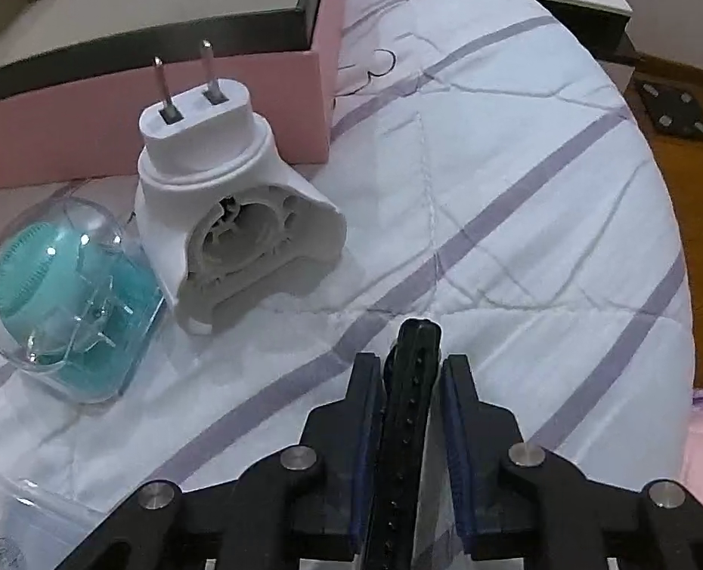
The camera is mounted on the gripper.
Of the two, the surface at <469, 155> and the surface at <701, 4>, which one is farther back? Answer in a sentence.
That would be the surface at <701, 4>.
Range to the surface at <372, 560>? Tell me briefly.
Approximately 8.3 cm.
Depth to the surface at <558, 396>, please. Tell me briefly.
About 11.9 cm.
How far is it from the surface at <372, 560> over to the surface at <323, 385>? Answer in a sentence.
The distance is about 5.2 cm.
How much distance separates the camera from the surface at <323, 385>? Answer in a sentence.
It's roughly 12.5 cm from the lens.
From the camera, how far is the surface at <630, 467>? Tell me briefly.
Close to 10.7 cm.
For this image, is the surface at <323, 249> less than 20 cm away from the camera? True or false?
True
